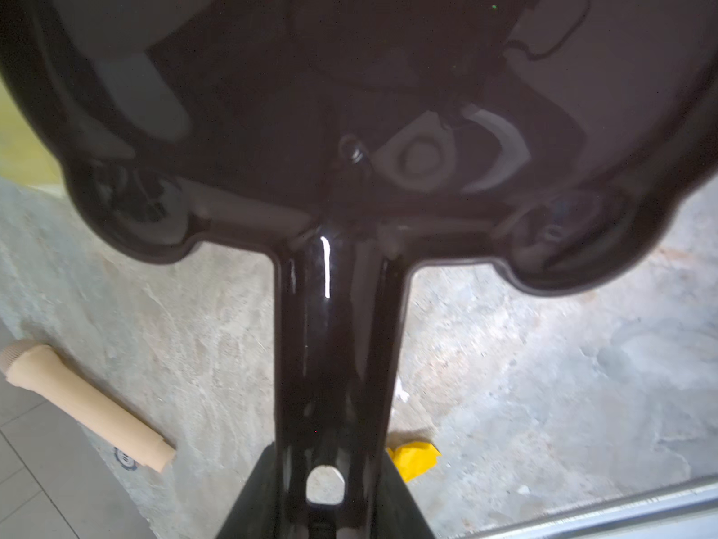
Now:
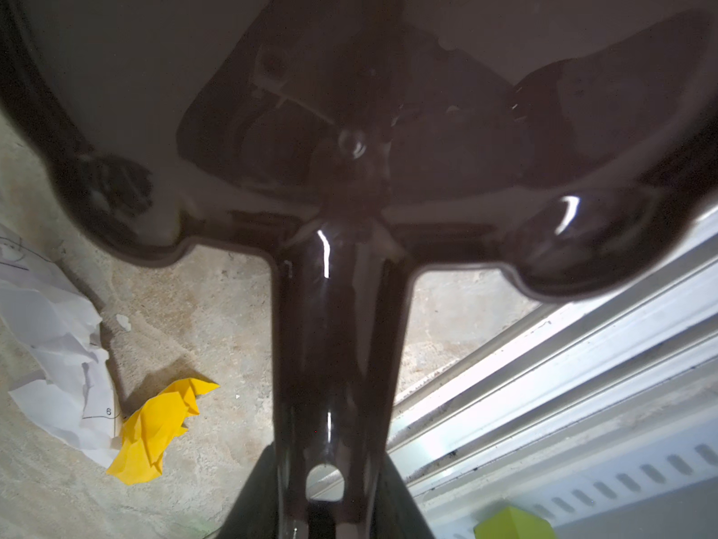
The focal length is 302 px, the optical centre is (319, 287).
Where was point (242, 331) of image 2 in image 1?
[481, 428]
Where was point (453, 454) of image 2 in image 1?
out of view
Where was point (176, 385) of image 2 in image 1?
[420, 445]
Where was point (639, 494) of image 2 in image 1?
out of view
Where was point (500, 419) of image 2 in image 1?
out of view
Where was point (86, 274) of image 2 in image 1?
[405, 366]
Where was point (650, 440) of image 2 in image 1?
out of view
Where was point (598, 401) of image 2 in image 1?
out of view
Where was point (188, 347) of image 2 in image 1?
[438, 424]
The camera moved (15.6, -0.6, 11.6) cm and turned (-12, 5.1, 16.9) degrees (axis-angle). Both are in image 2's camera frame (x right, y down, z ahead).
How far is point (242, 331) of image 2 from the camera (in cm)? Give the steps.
In image 1: (481, 428)
Lens distortion: small, but non-square pixels can throw off triangulation
Estimated depth ≈ 13.9 cm
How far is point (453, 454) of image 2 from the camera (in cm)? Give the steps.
In image 1: out of view, so can't triangulate
Estimated depth ≈ 16.7 cm
